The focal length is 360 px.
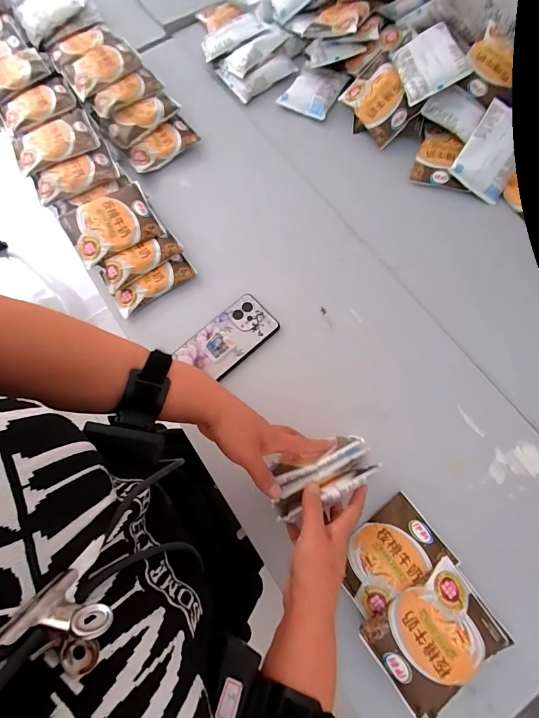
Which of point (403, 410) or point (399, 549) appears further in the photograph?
point (403, 410)

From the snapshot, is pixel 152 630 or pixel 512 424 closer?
pixel 152 630

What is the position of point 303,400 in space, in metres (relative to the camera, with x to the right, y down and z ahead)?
(0.049, 0.060, 0.519)

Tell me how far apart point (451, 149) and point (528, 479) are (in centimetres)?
53.1

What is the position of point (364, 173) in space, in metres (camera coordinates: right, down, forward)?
(0.165, -0.322, 0.631)

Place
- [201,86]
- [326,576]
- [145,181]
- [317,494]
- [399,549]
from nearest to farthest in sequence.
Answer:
[326,576] < [317,494] < [399,549] < [145,181] < [201,86]

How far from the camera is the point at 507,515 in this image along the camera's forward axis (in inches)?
18.65

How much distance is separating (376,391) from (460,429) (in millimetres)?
123

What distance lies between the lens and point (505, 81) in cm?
57.2

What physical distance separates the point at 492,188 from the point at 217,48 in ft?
1.822

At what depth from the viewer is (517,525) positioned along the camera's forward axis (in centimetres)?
47.1

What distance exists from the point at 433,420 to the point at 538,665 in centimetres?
29.1

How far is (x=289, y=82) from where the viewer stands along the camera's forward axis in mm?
682

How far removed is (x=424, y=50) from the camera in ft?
1.887

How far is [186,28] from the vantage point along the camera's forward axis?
74.8cm

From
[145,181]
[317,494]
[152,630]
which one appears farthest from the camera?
[145,181]

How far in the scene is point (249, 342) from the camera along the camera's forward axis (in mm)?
541

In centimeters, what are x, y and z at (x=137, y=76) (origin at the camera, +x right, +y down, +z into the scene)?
(-23.2, -49.6, 64.1)

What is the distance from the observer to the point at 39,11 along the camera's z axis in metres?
0.727

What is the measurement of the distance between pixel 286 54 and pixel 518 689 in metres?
1.021

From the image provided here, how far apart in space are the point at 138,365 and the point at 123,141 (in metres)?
0.531

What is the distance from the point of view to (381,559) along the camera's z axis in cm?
43.9

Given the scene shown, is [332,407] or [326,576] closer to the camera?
[326,576]
